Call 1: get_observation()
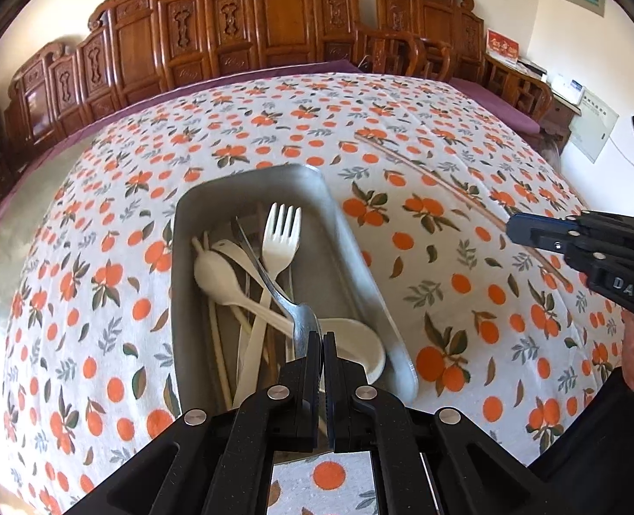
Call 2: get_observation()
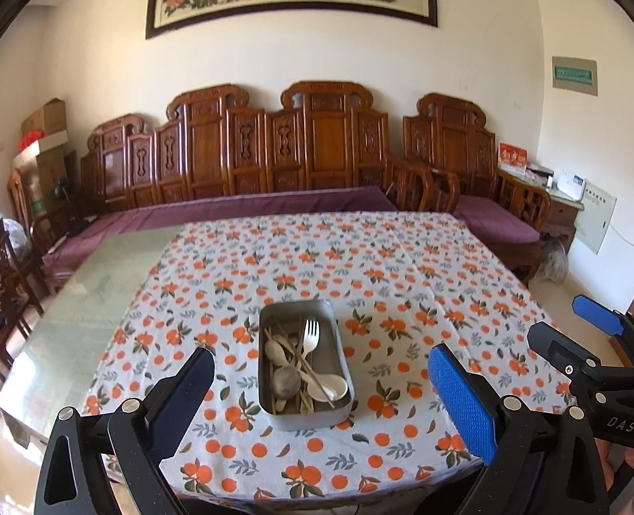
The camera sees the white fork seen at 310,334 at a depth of 15.9 inches.
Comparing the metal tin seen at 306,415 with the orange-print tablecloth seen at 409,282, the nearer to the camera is the metal tin.
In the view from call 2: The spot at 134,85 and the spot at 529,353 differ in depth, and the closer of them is the spot at 529,353.
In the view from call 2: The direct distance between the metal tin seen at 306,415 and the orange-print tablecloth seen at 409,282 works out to 15.8 inches.
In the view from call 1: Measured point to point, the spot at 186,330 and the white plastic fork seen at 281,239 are 3.5 inches apart.
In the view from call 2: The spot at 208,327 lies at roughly 18.3 inches from the camera.
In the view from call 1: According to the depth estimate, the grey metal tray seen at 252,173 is 8.5 inches from the camera.
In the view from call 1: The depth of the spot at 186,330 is 5.9 inches.
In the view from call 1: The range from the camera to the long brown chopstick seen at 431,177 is 11.9 inches.
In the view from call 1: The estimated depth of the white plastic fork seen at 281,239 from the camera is 7.4 inches.
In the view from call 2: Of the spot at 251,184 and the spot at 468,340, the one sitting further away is the spot at 251,184.
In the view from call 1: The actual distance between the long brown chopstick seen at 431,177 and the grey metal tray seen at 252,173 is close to 8.6 inches.
